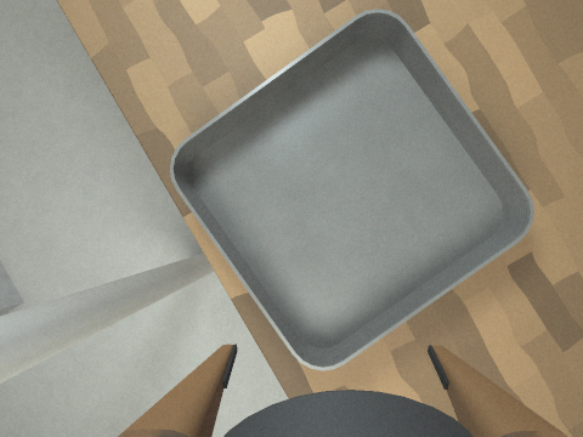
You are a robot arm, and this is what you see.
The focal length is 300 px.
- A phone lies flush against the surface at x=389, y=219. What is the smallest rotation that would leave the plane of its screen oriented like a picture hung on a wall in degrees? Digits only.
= 90
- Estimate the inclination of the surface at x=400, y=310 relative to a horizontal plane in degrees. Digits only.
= 89
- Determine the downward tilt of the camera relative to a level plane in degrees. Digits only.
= 85
